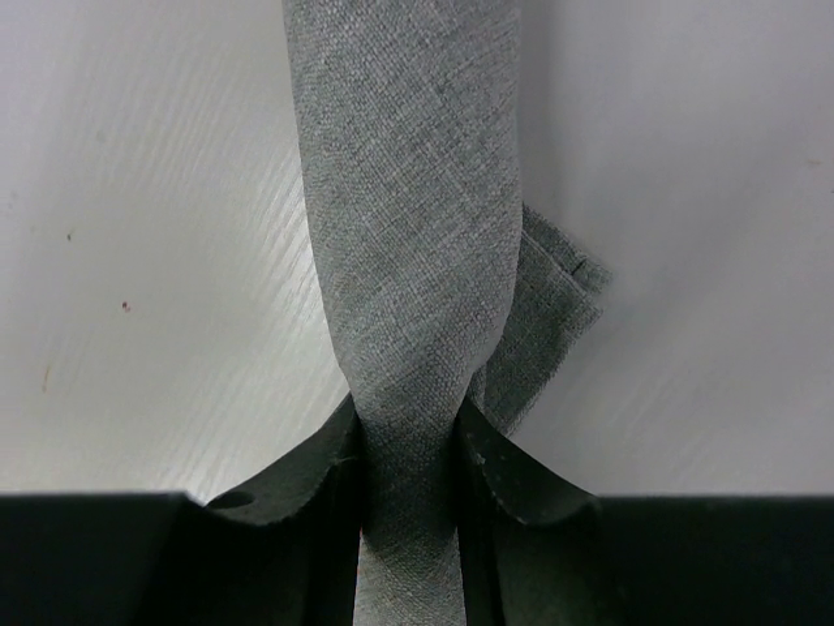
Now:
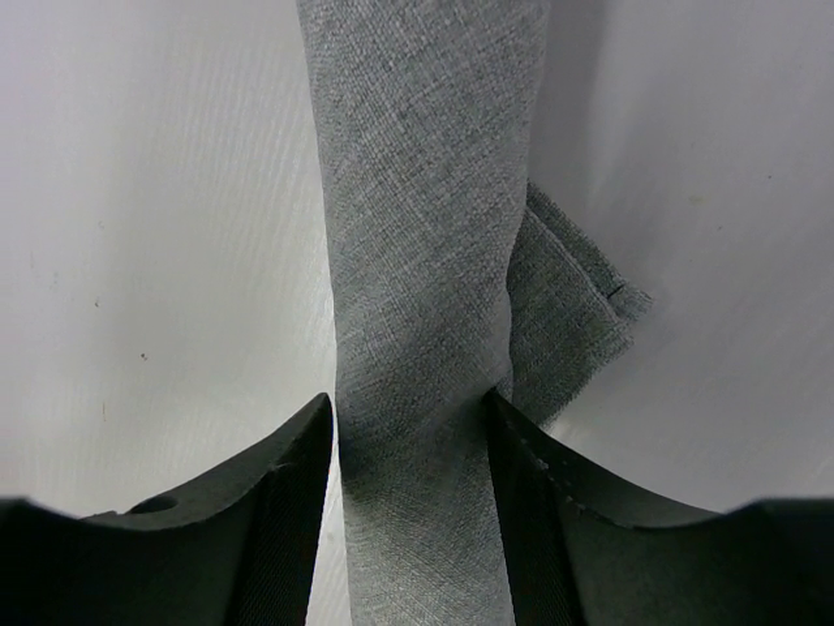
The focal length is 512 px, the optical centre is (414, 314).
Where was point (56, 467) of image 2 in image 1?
out of view
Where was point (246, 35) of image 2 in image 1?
out of view
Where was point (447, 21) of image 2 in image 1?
out of view
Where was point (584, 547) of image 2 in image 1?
on the gripper
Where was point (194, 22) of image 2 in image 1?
out of view
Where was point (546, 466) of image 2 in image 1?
on the gripper
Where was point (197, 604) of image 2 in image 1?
on the gripper
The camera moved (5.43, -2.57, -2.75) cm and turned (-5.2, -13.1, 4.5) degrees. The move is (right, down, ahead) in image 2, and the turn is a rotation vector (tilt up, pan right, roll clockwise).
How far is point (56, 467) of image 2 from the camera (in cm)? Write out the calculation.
Match in image 1: out of view, so can't triangulate
Depth ≈ 27.3 cm
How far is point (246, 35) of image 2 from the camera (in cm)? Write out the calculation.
Match in image 1: out of view, so can't triangulate
Depth ≈ 14.5 cm
